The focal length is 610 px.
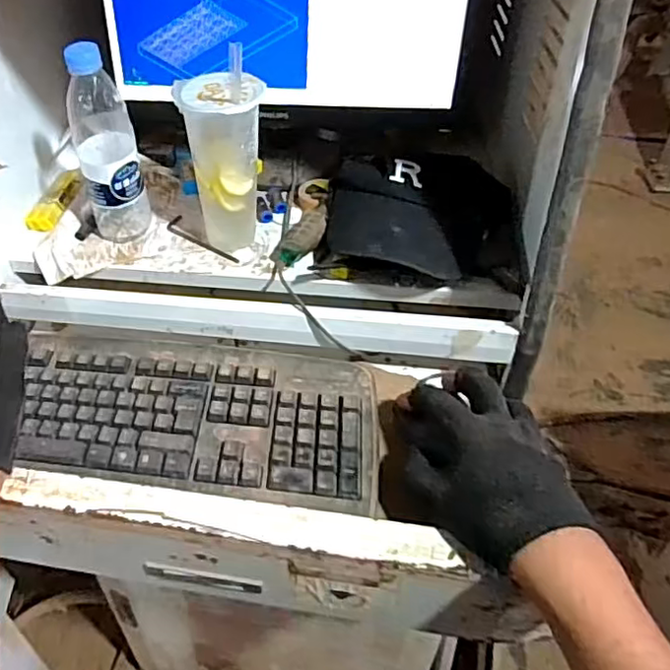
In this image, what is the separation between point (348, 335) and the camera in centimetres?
60.0

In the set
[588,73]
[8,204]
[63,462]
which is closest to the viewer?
[588,73]

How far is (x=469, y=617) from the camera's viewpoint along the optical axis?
524 mm

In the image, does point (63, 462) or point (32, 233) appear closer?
point (63, 462)

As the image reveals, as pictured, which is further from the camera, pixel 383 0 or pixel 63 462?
pixel 383 0

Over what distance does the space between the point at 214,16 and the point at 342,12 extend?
0.15 meters

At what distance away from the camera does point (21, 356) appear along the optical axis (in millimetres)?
481

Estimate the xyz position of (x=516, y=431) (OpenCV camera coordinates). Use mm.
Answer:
(127, 65, 502)

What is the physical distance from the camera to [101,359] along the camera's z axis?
23.58 inches

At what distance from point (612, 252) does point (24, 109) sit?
235.7cm

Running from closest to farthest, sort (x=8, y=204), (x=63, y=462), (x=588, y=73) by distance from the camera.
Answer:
(x=588, y=73)
(x=63, y=462)
(x=8, y=204)

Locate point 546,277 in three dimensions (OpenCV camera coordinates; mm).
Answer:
(169, -53, 544)

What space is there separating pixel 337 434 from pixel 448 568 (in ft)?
0.44

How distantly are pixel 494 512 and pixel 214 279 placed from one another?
13.46 inches

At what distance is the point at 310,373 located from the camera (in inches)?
23.70

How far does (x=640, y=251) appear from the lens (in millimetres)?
2482

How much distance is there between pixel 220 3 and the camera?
24.70 inches

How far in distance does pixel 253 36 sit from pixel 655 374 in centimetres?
181.8

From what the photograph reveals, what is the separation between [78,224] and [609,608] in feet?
1.92

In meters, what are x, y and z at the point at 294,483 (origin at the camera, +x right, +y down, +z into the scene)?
(-0.039, 0.117, 0.529)

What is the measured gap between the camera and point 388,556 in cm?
47.5

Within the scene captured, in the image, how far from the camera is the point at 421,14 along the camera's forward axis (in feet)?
2.08
